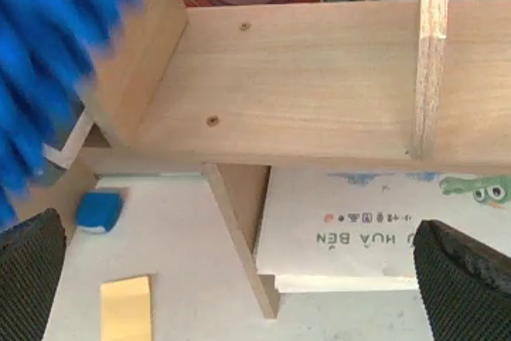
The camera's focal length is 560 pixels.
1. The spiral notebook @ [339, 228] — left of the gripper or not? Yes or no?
no
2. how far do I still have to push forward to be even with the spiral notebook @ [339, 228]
6.0 inches in the pointing direction.
